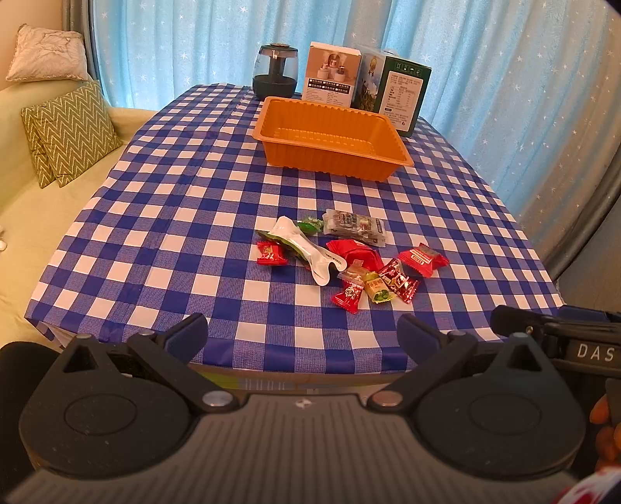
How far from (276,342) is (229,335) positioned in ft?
0.149

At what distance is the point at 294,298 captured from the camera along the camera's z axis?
31.2cm

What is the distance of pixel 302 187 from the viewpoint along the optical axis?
461 millimetres

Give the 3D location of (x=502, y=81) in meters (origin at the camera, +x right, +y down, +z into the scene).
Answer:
(0.717, -0.590, 0.729)

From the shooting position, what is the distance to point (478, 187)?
1.906ft

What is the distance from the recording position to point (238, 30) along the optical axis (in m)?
0.853

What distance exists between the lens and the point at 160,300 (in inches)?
11.03

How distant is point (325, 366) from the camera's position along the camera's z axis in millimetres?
251

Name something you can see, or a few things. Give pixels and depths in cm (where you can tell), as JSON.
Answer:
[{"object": "clear grey-printed packet", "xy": [354, 227]}, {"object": "white bone-shaped packet", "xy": [306, 252], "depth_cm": 33.0}, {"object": "empty orange plastic tray", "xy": [330, 138]}, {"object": "small red candy", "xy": [271, 252], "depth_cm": 32.9}, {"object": "blue-and-white checked tablecloth", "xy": [163, 218], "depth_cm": 36.7}]

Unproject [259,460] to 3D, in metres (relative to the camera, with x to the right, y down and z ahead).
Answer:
(-0.008, 0.039, 0.042)

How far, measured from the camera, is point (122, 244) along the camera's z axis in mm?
322

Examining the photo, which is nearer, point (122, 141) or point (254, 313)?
point (254, 313)

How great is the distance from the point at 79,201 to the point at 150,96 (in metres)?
0.637

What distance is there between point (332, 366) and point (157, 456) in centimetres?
23.3

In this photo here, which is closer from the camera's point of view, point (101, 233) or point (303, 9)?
point (101, 233)

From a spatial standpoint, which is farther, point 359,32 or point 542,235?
point 542,235

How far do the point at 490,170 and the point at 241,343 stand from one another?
3.761 ft

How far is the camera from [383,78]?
589mm
